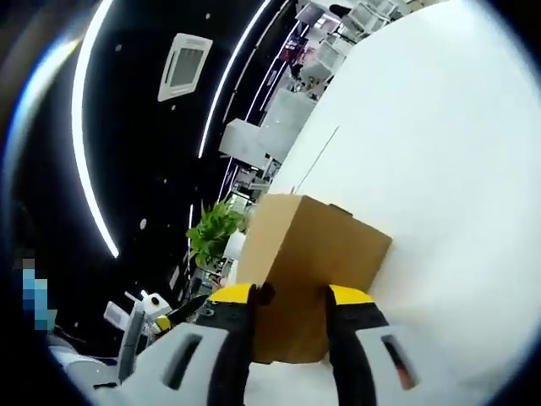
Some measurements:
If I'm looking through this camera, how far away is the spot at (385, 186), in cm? 18.1 cm.
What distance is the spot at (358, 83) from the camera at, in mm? 369 mm.
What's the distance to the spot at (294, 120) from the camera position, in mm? 1060 mm.
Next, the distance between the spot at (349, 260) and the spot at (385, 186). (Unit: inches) 4.3 in.
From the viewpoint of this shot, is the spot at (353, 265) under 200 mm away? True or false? True.
